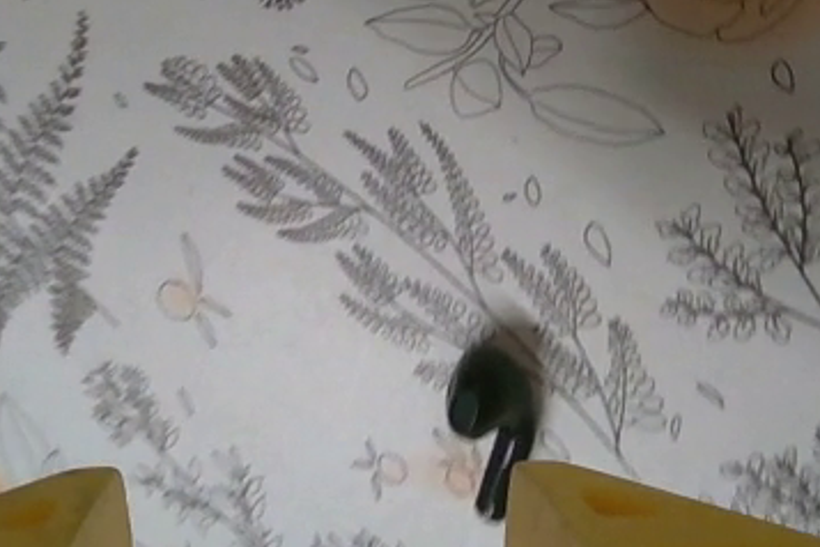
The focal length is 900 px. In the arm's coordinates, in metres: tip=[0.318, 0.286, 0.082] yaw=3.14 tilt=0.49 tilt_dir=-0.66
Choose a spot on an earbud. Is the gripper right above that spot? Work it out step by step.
Earbud: pixel (492, 394)
Going straight down, the gripper lands at: (466, 316)
Gap right in the image ≈ 0.007 m
Gap up in the image ≈ -0.009 m
Image right, in the arm's axes = (cos(yaw), sin(yaw)) = (cos(3.14), sin(3.14)) = (-1.000, 0.002)
Image up, in the arm's axes = (-sin(yaw), cos(yaw)) = (-0.002, -1.000)
Move = gap right · image right + gap up · image up = 0.007 · (-1.000, 0.002) + (-0.009) · (-0.002, -1.000) = (-0.007, 0.009) m
Target = tip + move = (0.318, 0.286) + (-0.007, 0.009) = (0.311, 0.295) m
Length of the move = √((-0.007)² + 0.009²) = 0.011 m
Lined up (within 0.02 m)? 0.011 < 0.02, so yes
